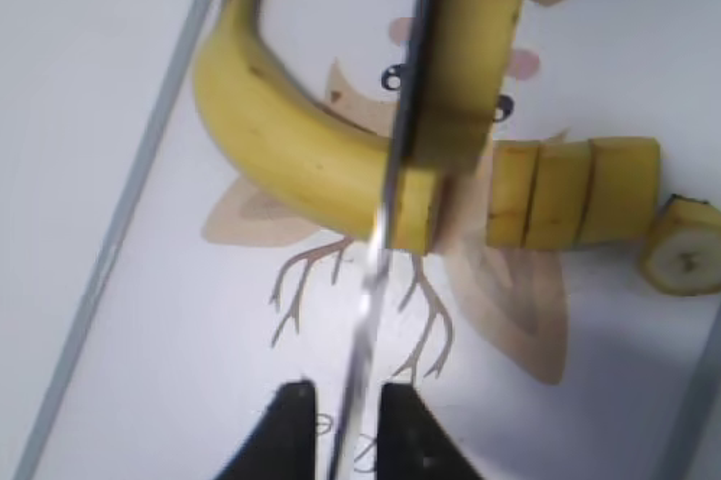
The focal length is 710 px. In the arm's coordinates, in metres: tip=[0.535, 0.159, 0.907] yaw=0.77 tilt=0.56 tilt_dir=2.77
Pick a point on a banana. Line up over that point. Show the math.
Banana: pixel (695, 253)
Going straight down, the gripper lands at: (437, 398)
Gap right in the image ~ 0.079 m
Gap up in the image ~ 0.045 m
Image right, in the arm's axes = (cos(yaw), sin(yaw)) = (cos(0.77), sin(0.77)) = (0.718, 0.696)
Image up, in the arm's axes = (-sin(yaw), cos(yaw)) = (-0.696, 0.718)
Move = gap right * image right + gap up * image up = 0.079 * (0.718, 0.696) + 0.045 * (-0.696, 0.718) = (0.025, 0.087) m
New position = tip + move = (0.535, 0.159) + (0.025, 0.087) = (0.560, 0.246) m
Length of the move = sqrt(0.025**2 + 0.087**2) = 0.091 m
Lined up before the move (within 0.02 m)? 0.091 >= 0.02, so no
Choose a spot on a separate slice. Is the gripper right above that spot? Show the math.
Separate slice: pixel (564, 164)
Going straight down, the gripper lands at: (437, 398)
Gap right in the image ~ 0.042 m
Gap up in the image ~ 0.069 m
Image right, in the arm's axes = (cos(yaw), sin(yaw)) = (cos(0.77), sin(0.77)) = (0.718, 0.696)
Image up, in the arm's axes = (-sin(yaw), cos(yaw)) = (-0.696, 0.718)
Move = gap right * image right + gap up * image up = 0.042 * (0.718, 0.696) + 0.069 * (-0.696, 0.718) = (-0.018, 0.079) m
New position = tip + move = (0.535, 0.159) + (-0.018, 0.079) = (0.517, 0.238) m
Length of the move = sqrt((-0.018)**2 + 0.079**2) = 0.081 m
Lined up (within 0.02 m)? 0.081 >= 0.02, so no
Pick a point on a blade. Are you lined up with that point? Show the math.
Blade: pixel (374, 279)
Going straight down, the gripper lands at: (437, 398)
Gap right in the image ~ -0.021 m
Gap up in the image ~ 0.041 m
Image right, in the arm's axes = (cos(yaw), sin(yaw)) = (cos(0.77), sin(0.77)) = (0.718, 0.696)
Image up, in the arm's axes = (-sin(yaw), cos(yaw)) = (-0.696, 0.718)
Move = gap right * image right + gap up * image up = -0.021 * (0.718, 0.696) + 0.041 * (-0.696, 0.718) = (-0.044, 0.015) m
New position = tip + move = (0.535, 0.159) + (-0.044, 0.015) = (0.491, 0.174) m
Length of the move = sqrt((-0.044)**2 + 0.015**2) = 0.046 m
Lined up (within 0.02 m)? 0.046 >= 0.02, so no
